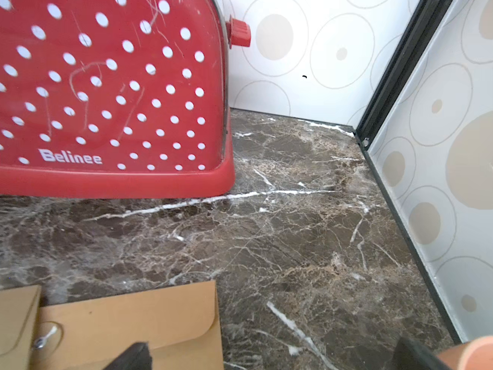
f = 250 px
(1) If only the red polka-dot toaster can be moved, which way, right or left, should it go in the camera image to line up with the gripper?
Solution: right
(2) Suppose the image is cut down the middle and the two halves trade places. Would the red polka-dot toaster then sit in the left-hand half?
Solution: no
